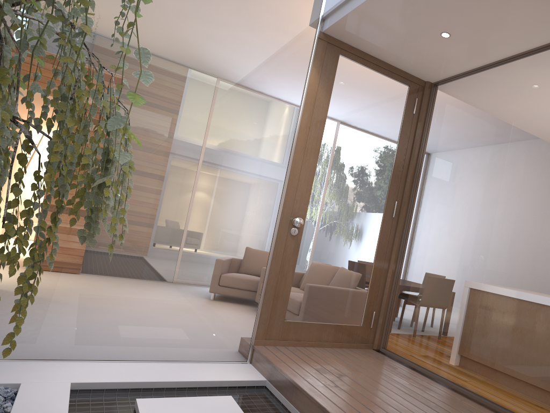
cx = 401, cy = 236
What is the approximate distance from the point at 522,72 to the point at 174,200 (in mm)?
2572

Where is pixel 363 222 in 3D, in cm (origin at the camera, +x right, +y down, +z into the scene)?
(-34, -13, 389)

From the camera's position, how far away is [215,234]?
3.20 meters

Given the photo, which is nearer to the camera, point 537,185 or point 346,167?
point 537,185

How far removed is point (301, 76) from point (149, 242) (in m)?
1.61

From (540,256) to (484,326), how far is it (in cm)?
63

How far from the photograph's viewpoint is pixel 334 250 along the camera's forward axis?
148 inches

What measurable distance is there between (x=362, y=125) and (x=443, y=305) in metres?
1.65

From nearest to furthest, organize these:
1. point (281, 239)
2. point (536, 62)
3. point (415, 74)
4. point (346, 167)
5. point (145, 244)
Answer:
point (145, 244)
point (536, 62)
point (281, 239)
point (346, 167)
point (415, 74)

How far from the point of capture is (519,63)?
330 centimetres

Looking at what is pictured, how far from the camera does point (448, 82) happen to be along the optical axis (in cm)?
396

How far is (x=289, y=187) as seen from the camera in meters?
3.48

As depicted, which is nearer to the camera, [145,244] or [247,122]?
[145,244]

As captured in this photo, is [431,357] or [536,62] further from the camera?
[431,357]

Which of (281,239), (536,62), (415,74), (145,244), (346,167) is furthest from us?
(415,74)

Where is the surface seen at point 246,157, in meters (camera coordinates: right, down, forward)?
(-1.14, -0.58, 3.28)

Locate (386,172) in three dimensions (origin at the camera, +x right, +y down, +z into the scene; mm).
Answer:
(-145, -566, 3984)

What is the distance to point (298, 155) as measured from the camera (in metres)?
3.50

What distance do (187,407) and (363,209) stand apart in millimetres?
2026

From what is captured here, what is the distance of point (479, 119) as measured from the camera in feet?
11.6

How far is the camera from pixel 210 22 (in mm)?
3079

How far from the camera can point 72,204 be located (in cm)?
128

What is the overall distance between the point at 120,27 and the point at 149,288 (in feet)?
7.08
